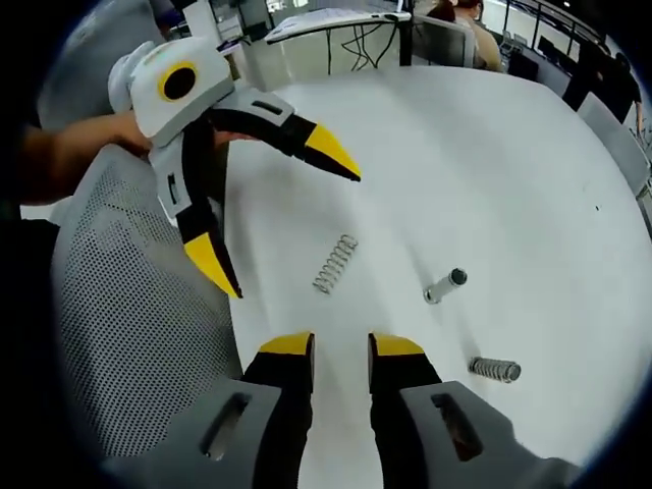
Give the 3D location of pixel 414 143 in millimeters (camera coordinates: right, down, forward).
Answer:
(102, -123, 241)

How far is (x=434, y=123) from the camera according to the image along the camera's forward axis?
25.7 centimetres

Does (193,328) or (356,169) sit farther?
(193,328)

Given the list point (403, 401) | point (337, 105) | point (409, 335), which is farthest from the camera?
point (337, 105)

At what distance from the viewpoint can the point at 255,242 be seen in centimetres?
20.6

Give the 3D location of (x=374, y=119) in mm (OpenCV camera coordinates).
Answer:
(58, -172, 271)

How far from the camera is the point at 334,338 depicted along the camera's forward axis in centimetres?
15.8

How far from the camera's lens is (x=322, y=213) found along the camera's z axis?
8.29 inches

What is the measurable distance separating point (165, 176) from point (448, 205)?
0.819ft

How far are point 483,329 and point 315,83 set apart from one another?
48.6cm

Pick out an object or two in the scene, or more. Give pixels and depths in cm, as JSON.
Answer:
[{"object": "sprung pin", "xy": [495, 368], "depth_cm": 8.7}, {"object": "spring", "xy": [334, 263], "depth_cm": 18.6}]

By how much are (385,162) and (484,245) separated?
0.14 m

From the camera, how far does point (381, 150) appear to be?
24.0 centimetres

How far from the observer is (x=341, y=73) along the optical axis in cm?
37.0

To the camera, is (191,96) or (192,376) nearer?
(191,96)

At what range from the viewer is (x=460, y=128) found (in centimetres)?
24.9

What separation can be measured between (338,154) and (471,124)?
271 mm

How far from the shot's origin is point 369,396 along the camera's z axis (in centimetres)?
13.3
